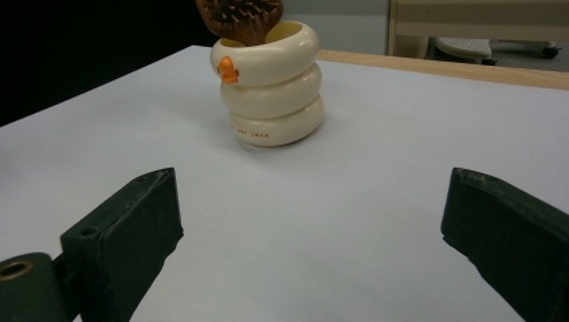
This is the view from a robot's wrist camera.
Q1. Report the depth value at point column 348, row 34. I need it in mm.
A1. It's 1497 mm away.

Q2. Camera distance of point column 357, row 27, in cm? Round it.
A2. I'd estimate 144 cm.

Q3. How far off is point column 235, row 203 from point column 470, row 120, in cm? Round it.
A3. Somewhere around 24 cm.

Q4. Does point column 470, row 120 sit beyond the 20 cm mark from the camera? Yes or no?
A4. Yes.

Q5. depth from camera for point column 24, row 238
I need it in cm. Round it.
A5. The camera is 25 cm from point column 24, row 238.

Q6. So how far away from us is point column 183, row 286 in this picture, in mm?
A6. That's 188 mm.

